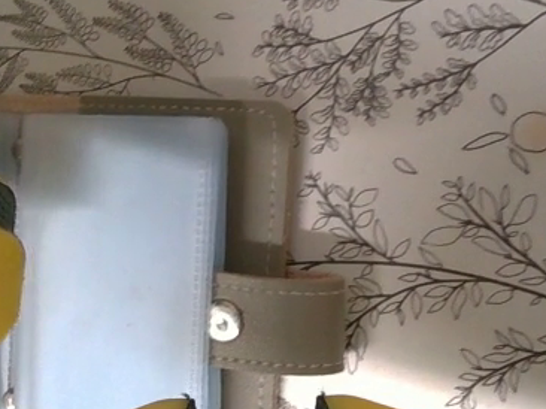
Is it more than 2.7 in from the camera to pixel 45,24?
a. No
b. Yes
b

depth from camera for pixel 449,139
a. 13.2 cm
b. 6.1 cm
a

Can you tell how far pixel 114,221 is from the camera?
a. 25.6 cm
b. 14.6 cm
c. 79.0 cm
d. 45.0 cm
b

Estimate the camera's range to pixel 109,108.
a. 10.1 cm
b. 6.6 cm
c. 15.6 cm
c

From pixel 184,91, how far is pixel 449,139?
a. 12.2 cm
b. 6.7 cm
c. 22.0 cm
b

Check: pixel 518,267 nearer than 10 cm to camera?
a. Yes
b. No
b

